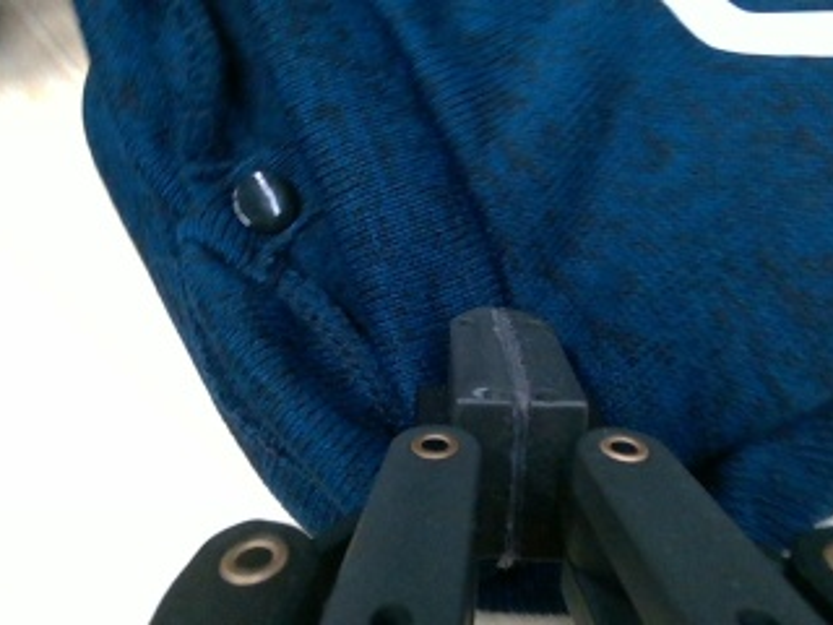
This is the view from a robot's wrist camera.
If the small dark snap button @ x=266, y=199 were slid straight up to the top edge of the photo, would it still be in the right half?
No
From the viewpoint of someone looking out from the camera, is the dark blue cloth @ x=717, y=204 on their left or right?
Right
